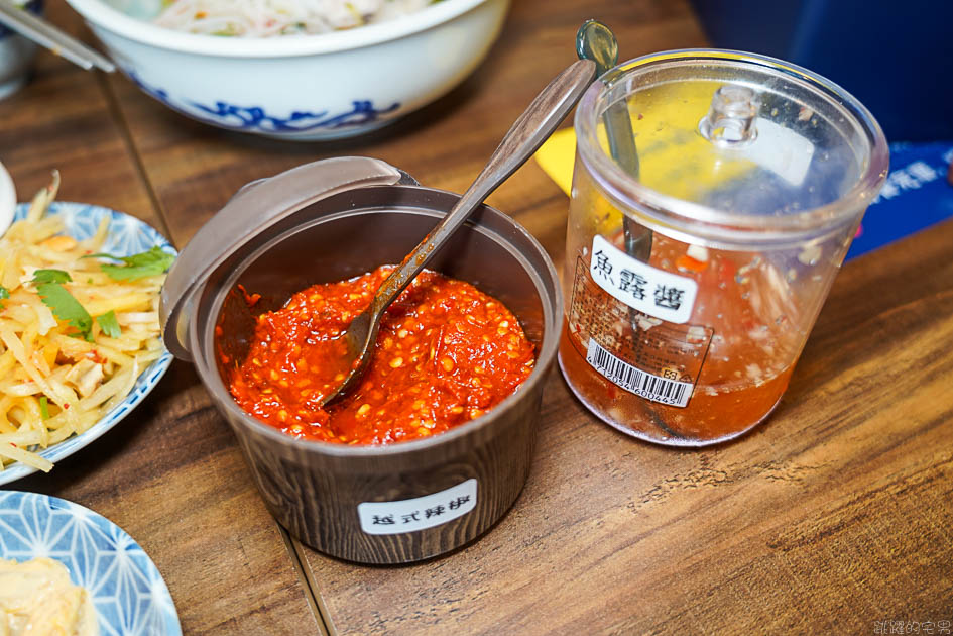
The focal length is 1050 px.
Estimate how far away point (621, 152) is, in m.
0.32
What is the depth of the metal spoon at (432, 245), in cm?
31.8
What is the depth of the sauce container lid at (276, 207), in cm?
29.7
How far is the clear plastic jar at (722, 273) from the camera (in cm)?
32.0
